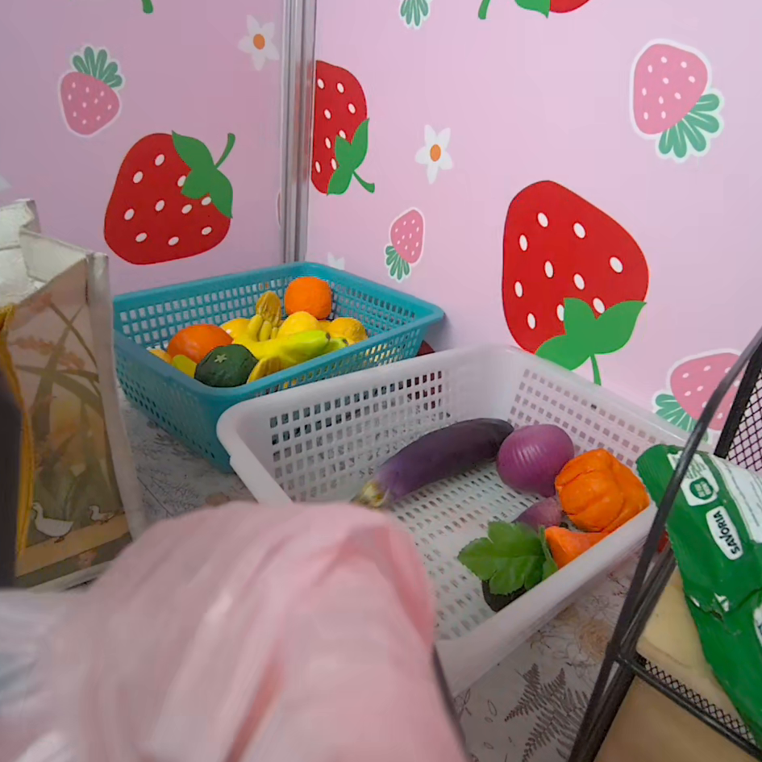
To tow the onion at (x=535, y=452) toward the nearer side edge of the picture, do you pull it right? Yes
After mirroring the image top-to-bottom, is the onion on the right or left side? Right
